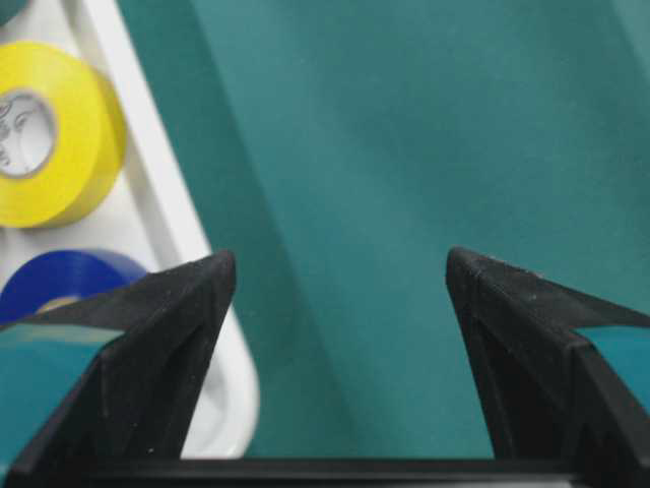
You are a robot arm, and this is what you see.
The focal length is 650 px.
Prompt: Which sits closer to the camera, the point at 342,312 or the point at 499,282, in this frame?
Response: the point at 499,282

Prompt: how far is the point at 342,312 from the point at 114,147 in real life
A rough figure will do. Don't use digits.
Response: eleven centimetres

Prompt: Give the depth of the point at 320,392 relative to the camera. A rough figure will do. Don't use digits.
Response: twenty-five centimetres

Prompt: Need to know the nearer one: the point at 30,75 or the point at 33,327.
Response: the point at 33,327

